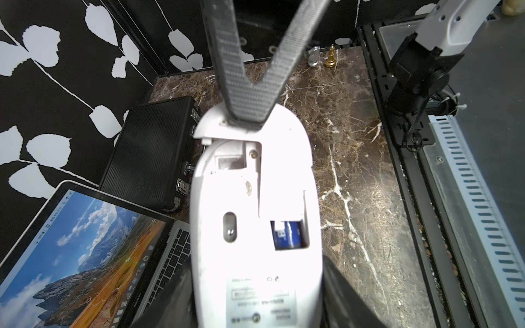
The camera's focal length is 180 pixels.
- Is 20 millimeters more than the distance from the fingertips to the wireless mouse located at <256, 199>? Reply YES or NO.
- NO
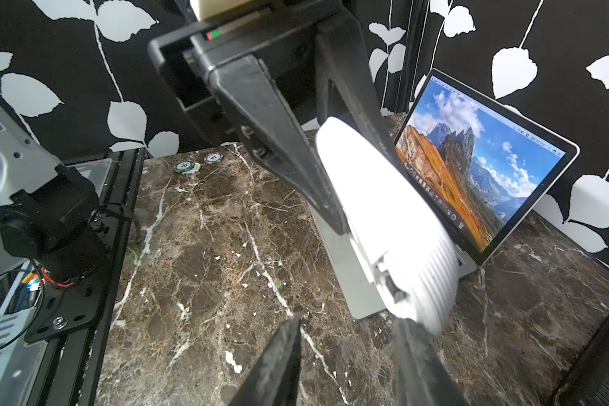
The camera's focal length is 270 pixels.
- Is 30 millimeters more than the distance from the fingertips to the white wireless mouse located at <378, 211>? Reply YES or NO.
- NO
